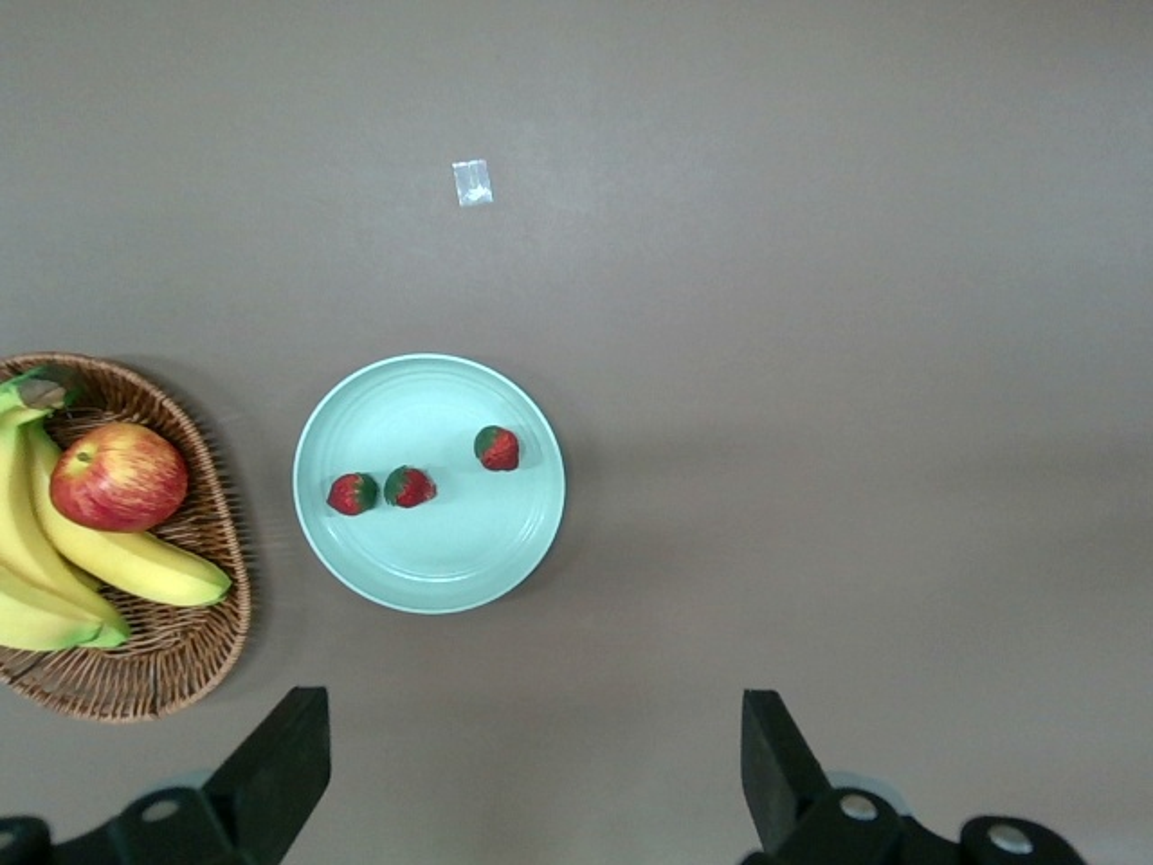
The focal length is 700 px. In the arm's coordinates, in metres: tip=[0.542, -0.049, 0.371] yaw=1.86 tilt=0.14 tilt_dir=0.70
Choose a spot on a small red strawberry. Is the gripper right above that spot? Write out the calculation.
Small red strawberry: at (494, 446)
Where the gripper would land: (540, 423)
Offset right in the image: about -0.033 m
Offset up in the image: about -0.014 m
Image right, in the arm's axes = (cos(yaw), sin(yaw)) = (cos(1.86), sin(1.86)) = (-0.285, 0.958)
Image up, in the arm's axes = (-sin(yaw), cos(yaw)) = (-0.958, -0.285)
Move = offset right * image right + offset up * image up = -0.033 * (-0.285, 0.958) + (-0.014) * (-0.958, -0.285) = (0.023, -0.028) m
Goal = tip + move = (0.542, -0.049) + (0.023, -0.028) = (0.565, -0.077) m
Distance to move = sqrt(0.023^2 + (-0.028)^2) = 0.036 m
Lined up (within 0.02 m)? 0.036 >= 0.02, so no
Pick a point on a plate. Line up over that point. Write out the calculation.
Plate: at (451, 554)
Where the gripper would land: (540, 423)
Offset right in the image: about -0.072 m
Offset up in the image: about -0.106 m
Image right, in the arm's axes = (cos(yaw), sin(yaw)) = (cos(1.86), sin(1.86)) = (-0.285, 0.958)
Image up, in the arm's axes = (-sin(yaw), cos(yaw)) = (-0.958, -0.285)
Move = offset right * image right + offset up * image up = -0.072 * (-0.285, 0.958) + (-0.106) * (-0.958, -0.285) = (0.122, -0.039) m
Goal = tip + move = (0.542, -0.049) + (0.122, -0.039) = (0.664, -0.088) m
Distance to move = sqrt(0.122^2 + (-0.039)^2) = 0.128 m
Lined up before moving (within 0.02 m)? 0.128 >= 0.02, so no
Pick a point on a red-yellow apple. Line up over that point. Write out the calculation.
Red-yellow apple: at (121, 478)
Where the gripper would land: (540, 423)
Offset right in the image: about -0.272 m
Offset up in the image: about -0.020 m
Image right, in the arm's axes = (cos(yaw), sin(yaw)) = (cos(1.86), sin(1.86)) = (-0.285, 0.958)
Image up, in the arm's axes = (-sin(yaw), cos(yaw)) = (-0.958, -0.285)
Move = offset right * image right + offset up * image up = -0.272 * (-0.285, 0.958) + (-0.020) * (-0.958, -0.285) = (0.097, -0.255) m
Goal = tip + move = (0.542, -0.049) + (0.097, -0.255) = (0.639, -0.304) m
Distance to move = sqrt(0.097^2 + (-0.255)^2) = 0.273 m
Lined up before moving (within 0.02 m)? 0.273 >= 0.02, so no
